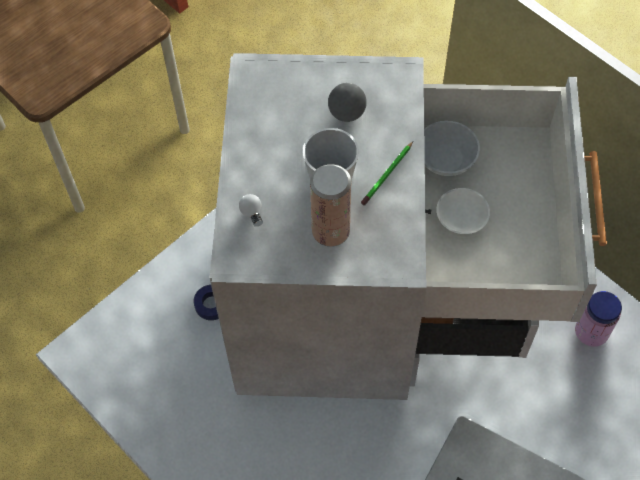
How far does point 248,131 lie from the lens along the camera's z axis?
1.571 meters

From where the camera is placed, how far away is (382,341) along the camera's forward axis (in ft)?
5.275

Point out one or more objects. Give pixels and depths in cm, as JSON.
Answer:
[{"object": "bowl", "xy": [463, 211], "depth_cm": 165.5}, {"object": "jar", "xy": [599, 319], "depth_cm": 177.4}]

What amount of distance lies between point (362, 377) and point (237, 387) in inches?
8.58

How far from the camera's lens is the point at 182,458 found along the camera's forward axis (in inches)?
69.95

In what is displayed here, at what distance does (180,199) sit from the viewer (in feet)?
9.783

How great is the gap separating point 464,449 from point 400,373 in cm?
17.8

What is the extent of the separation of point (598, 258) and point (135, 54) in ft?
4.018

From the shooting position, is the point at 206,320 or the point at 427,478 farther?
the point at 206,320

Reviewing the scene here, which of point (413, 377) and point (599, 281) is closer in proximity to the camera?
point (413, 377)

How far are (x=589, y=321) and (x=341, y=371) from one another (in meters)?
0.431

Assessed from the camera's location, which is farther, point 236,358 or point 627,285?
point 627,285

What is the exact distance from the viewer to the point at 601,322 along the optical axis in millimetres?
1779

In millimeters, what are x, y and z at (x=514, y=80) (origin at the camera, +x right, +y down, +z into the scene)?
(408, -335, 2245)

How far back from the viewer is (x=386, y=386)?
177.0cm

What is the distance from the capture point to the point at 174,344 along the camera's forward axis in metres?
1.876

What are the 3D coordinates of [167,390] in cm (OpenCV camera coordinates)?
(-26.2, 25.8, 183.5)

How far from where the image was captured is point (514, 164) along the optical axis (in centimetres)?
170.0
